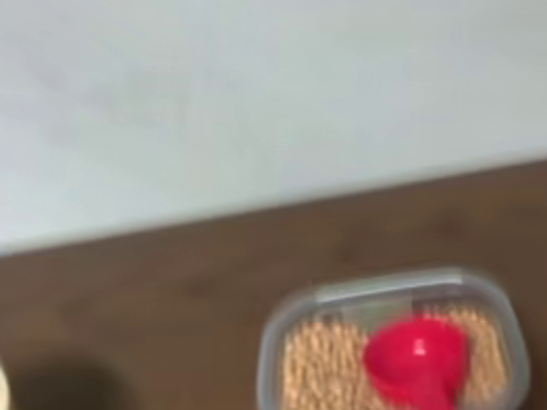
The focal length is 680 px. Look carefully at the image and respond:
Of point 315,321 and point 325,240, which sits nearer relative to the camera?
point 315,321

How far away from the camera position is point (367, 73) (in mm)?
591

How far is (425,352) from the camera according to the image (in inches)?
16.12

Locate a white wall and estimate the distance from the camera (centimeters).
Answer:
[331,3], 55.8 centimeters

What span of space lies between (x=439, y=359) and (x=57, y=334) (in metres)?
0.34

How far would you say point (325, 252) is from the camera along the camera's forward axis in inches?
23.36

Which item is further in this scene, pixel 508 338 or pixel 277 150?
pixel 277 150

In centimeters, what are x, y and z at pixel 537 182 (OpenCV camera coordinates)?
(24.7, -2.2, 60.1)

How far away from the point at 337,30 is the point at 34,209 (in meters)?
0.33

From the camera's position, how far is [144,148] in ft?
2.11

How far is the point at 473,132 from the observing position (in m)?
0.62

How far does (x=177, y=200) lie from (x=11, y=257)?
0.17m

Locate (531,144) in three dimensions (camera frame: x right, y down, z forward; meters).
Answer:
(0.250, -0.059, 0.624)

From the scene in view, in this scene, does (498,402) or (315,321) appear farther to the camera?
(315,321)

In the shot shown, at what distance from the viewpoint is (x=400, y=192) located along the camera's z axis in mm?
639

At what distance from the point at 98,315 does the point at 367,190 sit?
0.26m

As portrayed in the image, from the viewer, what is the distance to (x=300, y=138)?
0.63 meters

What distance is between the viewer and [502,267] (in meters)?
0.53
